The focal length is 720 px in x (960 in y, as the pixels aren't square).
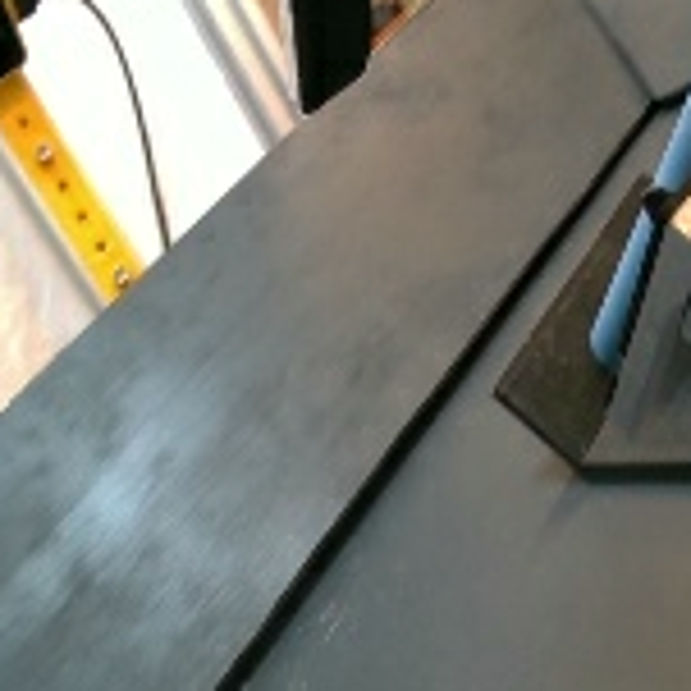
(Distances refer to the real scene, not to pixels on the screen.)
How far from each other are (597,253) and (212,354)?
0.772 ft

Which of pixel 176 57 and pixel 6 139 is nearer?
pixel 6 139

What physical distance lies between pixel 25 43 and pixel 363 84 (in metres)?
0.234

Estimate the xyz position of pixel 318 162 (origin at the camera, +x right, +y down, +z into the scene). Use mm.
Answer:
(-18, -97, 515)

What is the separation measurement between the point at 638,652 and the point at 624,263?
0.344ft

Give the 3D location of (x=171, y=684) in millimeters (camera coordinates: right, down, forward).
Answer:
(-81, 119, 344)

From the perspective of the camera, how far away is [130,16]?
589 mm

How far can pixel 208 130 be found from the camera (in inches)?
23.96

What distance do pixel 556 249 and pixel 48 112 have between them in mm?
381

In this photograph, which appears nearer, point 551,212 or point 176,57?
point 551,212

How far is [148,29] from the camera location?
594 mm

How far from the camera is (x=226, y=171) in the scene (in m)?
0.614

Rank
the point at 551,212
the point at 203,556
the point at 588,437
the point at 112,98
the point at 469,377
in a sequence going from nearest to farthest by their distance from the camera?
the point at 588,437, the point at 203,556, the point at 469,377, the point at 551,212, the point at 112,98

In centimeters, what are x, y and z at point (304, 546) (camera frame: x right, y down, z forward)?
(-2.0, 7.7, 36.7)

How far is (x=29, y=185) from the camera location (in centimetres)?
51.8

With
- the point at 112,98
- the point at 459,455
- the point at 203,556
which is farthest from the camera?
the point at 112,98

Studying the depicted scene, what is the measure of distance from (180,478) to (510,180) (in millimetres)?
259

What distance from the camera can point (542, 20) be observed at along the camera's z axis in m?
0.574

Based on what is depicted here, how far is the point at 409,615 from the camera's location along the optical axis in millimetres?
285

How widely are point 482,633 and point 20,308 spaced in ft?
1.393

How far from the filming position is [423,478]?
1.191 ft

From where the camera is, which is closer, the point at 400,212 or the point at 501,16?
the point at 400,212

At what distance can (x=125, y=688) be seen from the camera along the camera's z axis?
1.134 ft
